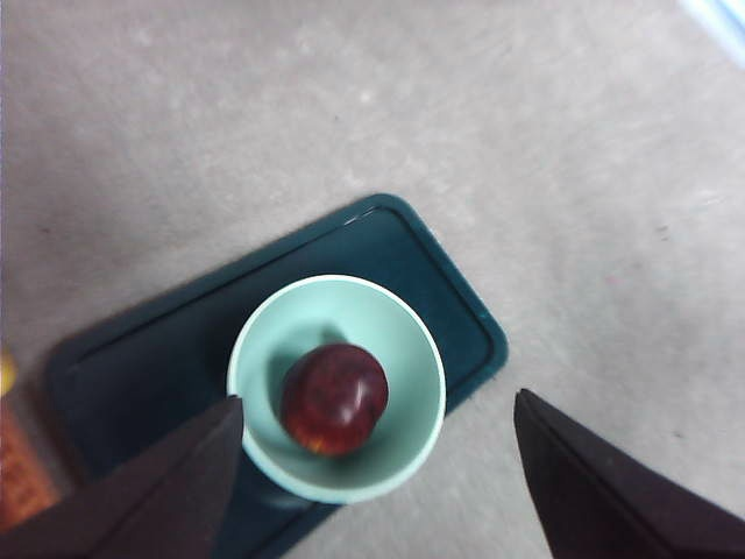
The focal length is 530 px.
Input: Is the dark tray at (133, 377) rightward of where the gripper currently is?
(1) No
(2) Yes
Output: (1) No
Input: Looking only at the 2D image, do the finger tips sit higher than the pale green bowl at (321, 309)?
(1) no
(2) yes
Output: (1) no
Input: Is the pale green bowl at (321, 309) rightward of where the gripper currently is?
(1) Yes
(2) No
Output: (2) No
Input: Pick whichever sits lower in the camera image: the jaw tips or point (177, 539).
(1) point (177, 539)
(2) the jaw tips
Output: (1) point (177, 539)
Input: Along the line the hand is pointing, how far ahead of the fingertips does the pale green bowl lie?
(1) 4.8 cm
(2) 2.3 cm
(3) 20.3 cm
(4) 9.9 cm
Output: (3) 20.3 cm
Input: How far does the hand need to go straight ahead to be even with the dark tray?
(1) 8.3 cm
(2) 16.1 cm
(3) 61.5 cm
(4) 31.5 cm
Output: (2) 16.1 cm
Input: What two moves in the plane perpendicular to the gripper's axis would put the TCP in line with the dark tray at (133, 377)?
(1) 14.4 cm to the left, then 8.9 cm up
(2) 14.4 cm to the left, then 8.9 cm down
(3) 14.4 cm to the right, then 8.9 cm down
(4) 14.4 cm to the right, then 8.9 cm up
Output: (2) 14.4 cm to the left, then 8.9 cm down
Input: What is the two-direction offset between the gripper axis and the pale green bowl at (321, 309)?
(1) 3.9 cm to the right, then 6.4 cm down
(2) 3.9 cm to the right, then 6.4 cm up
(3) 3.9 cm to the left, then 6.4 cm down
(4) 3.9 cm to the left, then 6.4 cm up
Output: (3) 3.9 cm to the left, then 6.4 cm down
